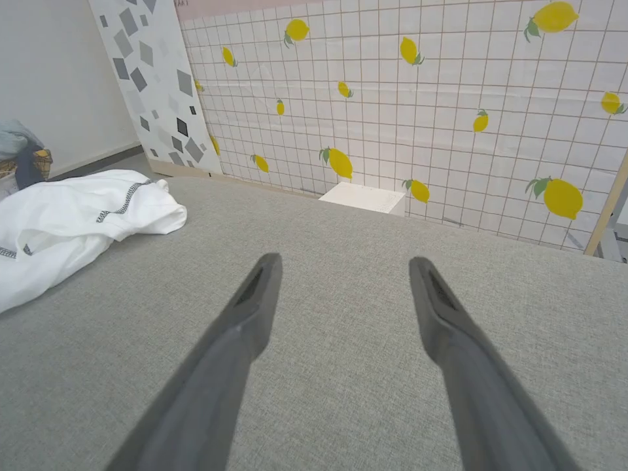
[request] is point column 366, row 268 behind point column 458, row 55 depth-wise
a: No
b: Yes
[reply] a: No
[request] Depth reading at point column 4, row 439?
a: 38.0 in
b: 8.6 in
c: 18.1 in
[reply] b: 8.6 in
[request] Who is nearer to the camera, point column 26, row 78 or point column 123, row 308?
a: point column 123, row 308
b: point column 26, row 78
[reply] a: point column 123, row 308
